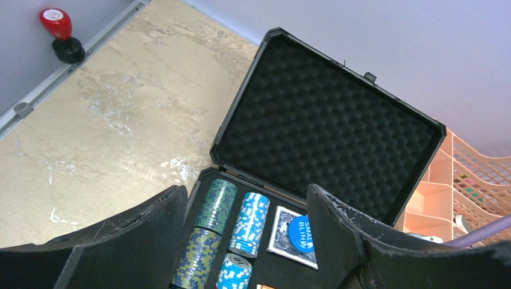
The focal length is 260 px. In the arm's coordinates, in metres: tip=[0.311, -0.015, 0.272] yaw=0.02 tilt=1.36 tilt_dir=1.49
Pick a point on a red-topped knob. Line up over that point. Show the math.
Red-topped knob: at (55, 19)
Spot straight below the gripper: (179, 248)
Error right in the image ≈ -0.223 m
Error up in the image ≈ 0.290 m
Image right, in the arm's axes = (cos(yaw), sin(yaw)) = (cos(0.02), sin(0.02)) = (1.000, 0.020)
Image up, in the arm's axes = (-sin(yaw), cos(yaw)) = (-0.020, 1.000)
Move = error right * image right + error up * image up = -0.223 * (1.000, 0.020) + 0.290 * (-0.020, 1.000) = (-0.229, 0.286) m
Goal = tip + move = (0.311, -0.015) + (-0.229, 0.286) = (0.082, 0.271) m
Distance to move = sqrt((-0.229)^2 + 0.286^2) = 0.366 m
Lined up already (within 0.02 m)? 0.366 >= 0.02, so no
